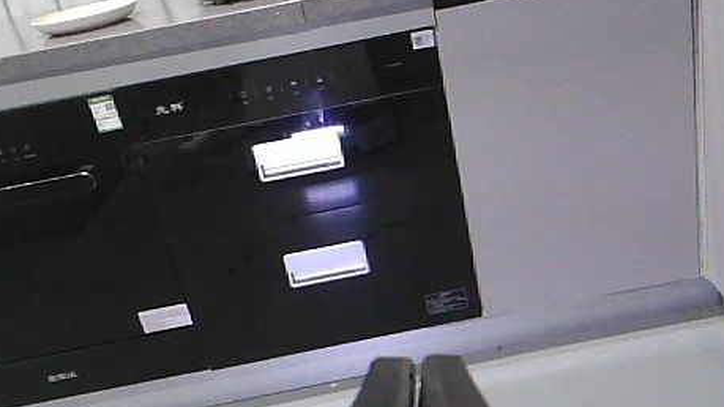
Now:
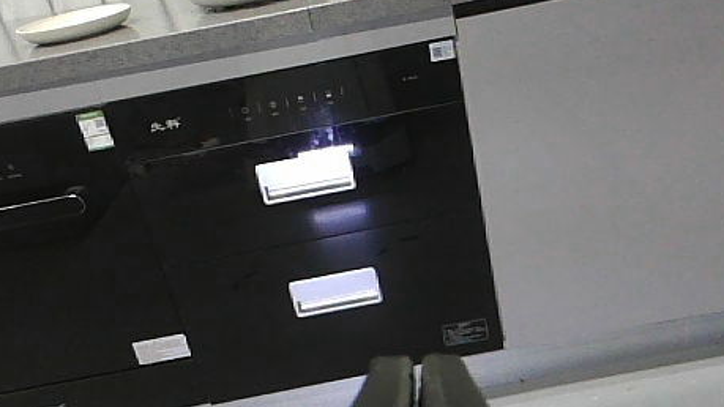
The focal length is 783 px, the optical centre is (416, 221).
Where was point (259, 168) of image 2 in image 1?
[256, 148]
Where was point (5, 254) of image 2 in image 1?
[21, 229]
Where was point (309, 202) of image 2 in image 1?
[302, 180]
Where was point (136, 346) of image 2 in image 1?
[141, 315]
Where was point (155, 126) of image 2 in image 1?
[160, 110]
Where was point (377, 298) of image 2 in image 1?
[365, 270]
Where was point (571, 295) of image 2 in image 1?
[545, 267]
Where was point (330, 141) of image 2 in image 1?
[321, 123]
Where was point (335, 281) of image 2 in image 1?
[325, 254]
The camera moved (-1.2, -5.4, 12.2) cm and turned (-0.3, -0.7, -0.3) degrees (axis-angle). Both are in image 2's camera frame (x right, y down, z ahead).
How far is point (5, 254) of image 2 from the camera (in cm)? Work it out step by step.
Same point in image 1: (21, 229)
Lens distortion: small
Corrected for the turn = (21, 229) rotated by (0.3, 0.7, 0.3) degrees = (33, 223)
Parallax in y = 223 - 254 = -31 px
Pixels from centre = 223 - 221 = 2 px
Depth = (focal length · move down - pixels from centre · move ahead) / parallax = (783 · (-5.4) - 2 · 12.2) / (-31) = (-4228.2 - 24.4) / (-31) = -4252.6 / (-31) = 137.2 cm
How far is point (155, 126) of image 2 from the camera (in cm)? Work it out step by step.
Same point in image 1: (160, 110)
Lens distortion: small
Corrected for the turn = (160, 110) rotated by (0.3, 0.7, 0.3) degrees = (171, 105)
Parallax in y = 105 - 126 = -21 px
Pixels from centre = 105 - 221 = -116 px
Depth = (focal length · move down - pixels from centre · move ahead) / parallax = (783 · (-5.4) - (-116) · 12.2) / (-21) = (-4228.2 - (-1415.2)) / (-21) = -2813 / (-21) = 134.0 cm
